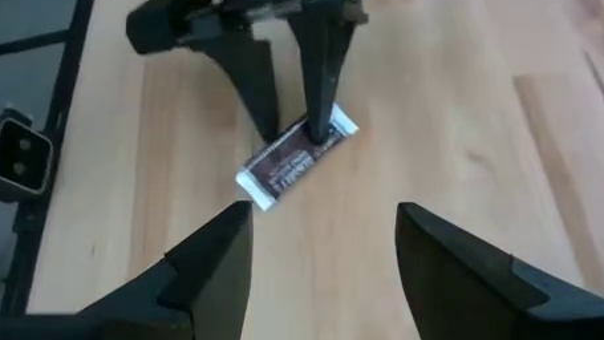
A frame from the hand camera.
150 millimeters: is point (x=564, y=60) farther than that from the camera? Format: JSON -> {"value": true}
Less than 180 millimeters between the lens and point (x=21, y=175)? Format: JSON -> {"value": false}
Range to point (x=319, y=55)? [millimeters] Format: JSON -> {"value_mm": 239}
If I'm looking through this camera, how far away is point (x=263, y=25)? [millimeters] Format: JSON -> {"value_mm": 326}
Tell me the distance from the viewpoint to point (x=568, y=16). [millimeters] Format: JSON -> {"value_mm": 270}
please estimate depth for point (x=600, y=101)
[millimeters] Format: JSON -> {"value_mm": 244}
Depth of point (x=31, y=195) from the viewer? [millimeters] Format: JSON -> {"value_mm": 285}
